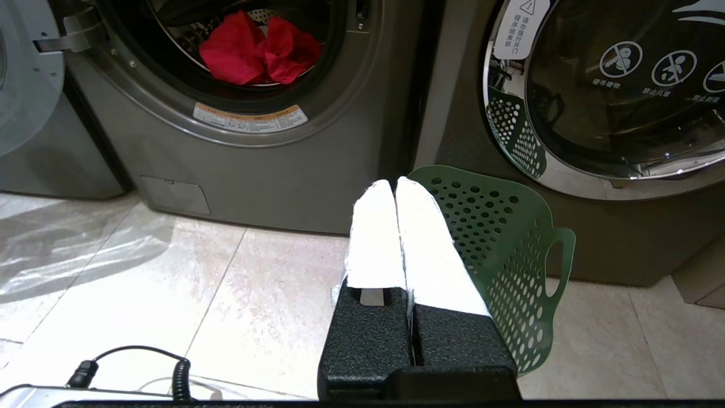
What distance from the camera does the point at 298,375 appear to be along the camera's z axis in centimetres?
75.9

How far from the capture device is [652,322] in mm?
876

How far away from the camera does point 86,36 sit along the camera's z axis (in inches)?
25.33

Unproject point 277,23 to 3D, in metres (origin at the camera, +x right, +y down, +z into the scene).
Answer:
(-0.177, -0.373, 0.755)

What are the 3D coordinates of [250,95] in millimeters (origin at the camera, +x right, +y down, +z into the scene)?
(-243, -234, 789)

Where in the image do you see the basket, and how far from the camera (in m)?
[509, 249], 0.790 m

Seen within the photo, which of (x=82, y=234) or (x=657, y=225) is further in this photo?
(x=82, y=234)

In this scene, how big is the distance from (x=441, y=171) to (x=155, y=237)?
2.504 feet

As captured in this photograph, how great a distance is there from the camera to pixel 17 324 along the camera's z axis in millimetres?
801

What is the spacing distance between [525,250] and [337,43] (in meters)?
0.529

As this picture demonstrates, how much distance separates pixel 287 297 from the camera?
2.874 ft

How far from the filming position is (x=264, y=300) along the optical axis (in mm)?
866

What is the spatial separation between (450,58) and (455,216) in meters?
0.347

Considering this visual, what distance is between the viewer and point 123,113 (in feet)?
2.520

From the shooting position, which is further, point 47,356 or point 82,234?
point 82,234

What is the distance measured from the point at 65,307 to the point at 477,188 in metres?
0.956

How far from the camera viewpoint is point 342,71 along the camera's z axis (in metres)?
0.675
